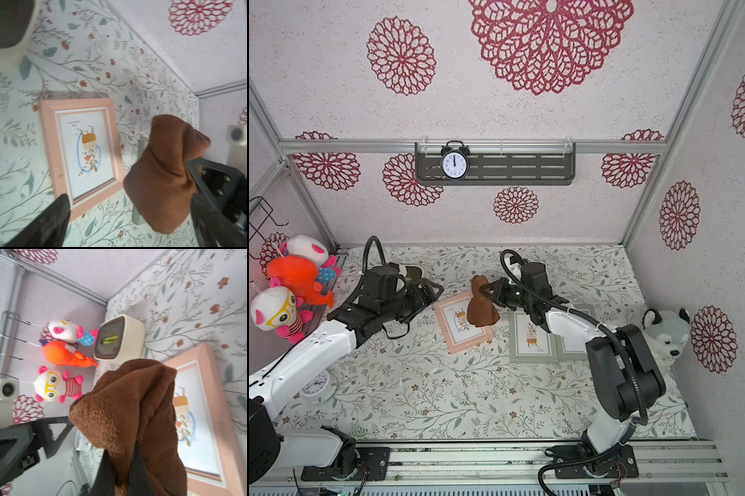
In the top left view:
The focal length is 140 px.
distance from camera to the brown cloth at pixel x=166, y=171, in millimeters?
186 mm.
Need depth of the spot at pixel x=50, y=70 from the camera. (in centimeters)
Its depth is about 24.8 cm.
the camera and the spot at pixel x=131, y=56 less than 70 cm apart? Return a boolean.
true
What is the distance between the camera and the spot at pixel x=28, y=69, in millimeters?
I'd say 228 mm.
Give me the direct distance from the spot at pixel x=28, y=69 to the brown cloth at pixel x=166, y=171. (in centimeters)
About 25.4 cm.
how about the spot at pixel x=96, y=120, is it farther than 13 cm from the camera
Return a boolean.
true
